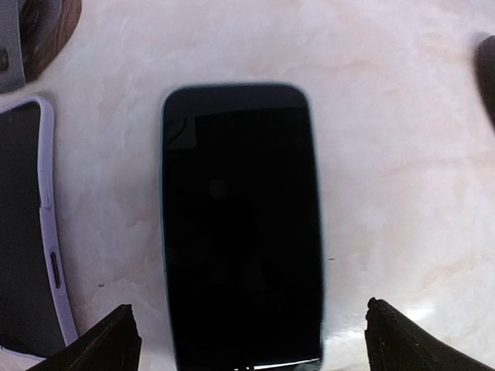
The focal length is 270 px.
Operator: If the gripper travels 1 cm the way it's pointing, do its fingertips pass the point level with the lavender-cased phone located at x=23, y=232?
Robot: Nope.
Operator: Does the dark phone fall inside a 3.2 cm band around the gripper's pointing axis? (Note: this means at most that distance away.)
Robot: Yep.
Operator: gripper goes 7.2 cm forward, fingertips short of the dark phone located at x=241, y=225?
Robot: Nope.
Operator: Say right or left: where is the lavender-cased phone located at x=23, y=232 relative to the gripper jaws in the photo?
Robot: left
